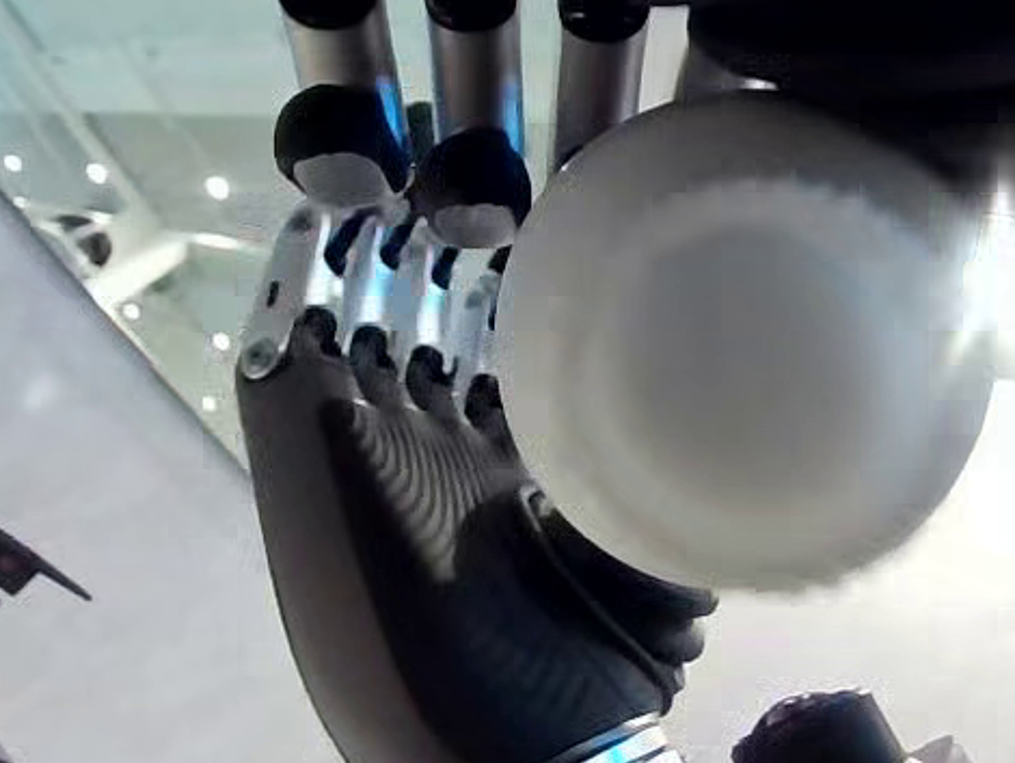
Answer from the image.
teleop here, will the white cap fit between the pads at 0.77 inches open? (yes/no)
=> No.
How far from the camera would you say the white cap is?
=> Somewhere near 2.7 inches.
